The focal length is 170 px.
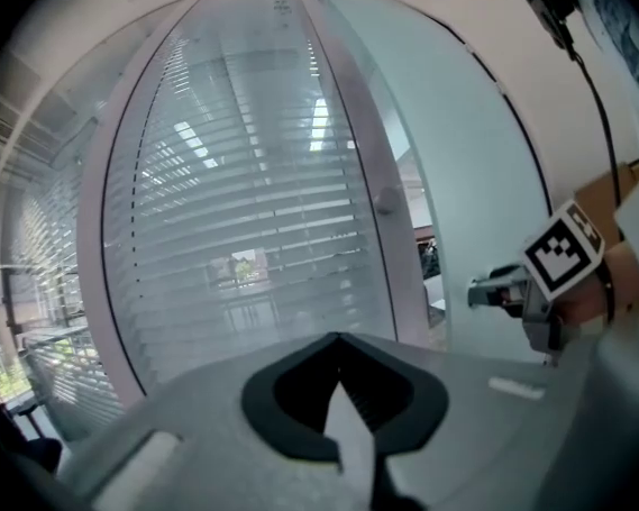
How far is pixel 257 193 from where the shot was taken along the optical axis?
0.594 feet

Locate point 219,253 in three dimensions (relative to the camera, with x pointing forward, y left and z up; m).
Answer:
(0.175, 0.111, 0.002)

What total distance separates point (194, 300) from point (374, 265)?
215 mm

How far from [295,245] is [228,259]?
0.077 meters

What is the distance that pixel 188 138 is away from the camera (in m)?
0.172

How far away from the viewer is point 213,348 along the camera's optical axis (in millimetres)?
170

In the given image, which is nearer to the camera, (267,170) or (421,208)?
(267,170)

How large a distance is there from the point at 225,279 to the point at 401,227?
0.215 metres

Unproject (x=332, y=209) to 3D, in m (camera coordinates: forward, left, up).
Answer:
(0.191, -0.015, 0.054)

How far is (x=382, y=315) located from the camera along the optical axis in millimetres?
195

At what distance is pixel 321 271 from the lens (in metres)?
0.189

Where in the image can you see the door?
(459, 189)

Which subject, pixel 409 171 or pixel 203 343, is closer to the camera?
pixel 203 343

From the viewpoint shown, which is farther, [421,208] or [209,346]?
[421,208]

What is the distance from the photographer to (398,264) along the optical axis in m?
0.193

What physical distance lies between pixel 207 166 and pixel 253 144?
0.064 meters

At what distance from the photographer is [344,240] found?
19.2 cm

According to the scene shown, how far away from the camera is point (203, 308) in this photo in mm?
171
